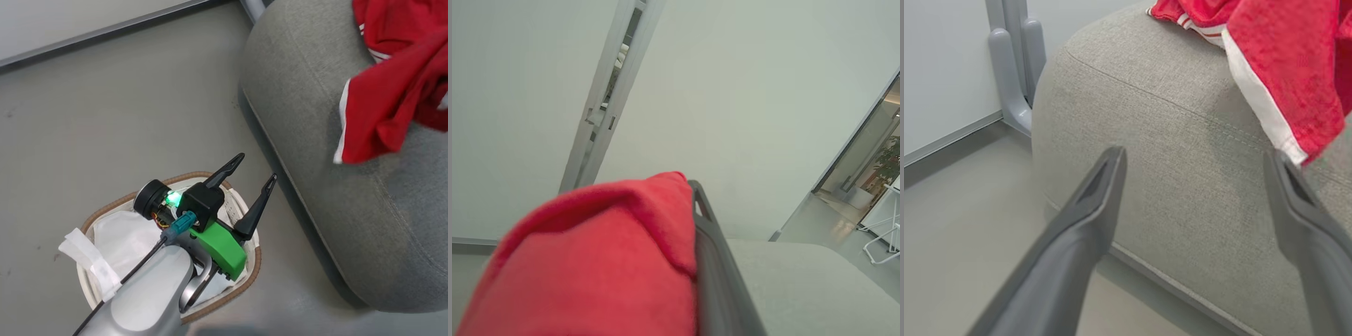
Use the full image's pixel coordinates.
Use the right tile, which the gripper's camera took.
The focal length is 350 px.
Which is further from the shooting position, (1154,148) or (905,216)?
(905,216)

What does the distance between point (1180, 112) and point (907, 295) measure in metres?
0.413

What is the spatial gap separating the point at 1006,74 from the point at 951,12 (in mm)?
129

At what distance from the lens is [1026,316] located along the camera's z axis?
0.068 metres

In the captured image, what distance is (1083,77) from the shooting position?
37.1 cm

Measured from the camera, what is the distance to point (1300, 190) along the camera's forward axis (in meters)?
0.089

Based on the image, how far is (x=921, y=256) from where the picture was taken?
51.0 cm

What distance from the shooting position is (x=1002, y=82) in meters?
0.653

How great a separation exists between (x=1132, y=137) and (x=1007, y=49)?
39.3 centimetres

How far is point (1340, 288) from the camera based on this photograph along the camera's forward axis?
6.4 cm

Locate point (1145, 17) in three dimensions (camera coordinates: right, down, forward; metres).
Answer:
(0.021, -0.183, 0.421)

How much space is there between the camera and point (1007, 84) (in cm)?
65.9

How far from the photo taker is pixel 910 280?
48.2 centimetres

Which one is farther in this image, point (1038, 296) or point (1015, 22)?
point (1015, 22)

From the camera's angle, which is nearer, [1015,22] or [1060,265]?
[1060,265]

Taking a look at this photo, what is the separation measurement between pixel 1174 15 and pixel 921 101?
430mm

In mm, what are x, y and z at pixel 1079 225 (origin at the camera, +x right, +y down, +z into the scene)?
(-12, 14, 88)
